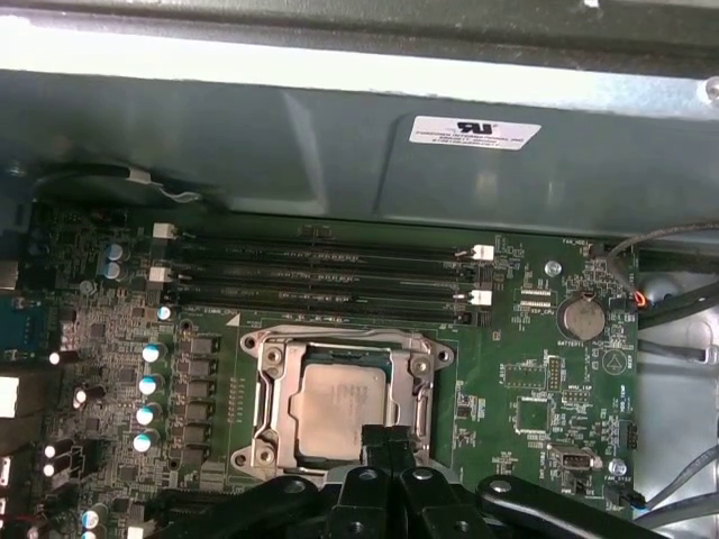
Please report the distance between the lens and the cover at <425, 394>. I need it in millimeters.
About 209 millimeters.
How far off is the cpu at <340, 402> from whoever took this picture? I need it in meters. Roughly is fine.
The depth is 0.21 meters.
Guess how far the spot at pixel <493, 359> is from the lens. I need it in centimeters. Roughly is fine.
Estimated at 22 centimeters.
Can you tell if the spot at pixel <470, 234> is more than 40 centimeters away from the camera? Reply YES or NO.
NO.
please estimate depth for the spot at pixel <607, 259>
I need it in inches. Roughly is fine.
Somewhere near 8 inches.
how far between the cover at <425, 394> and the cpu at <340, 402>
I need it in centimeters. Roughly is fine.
Straight line: 4 centimeters.
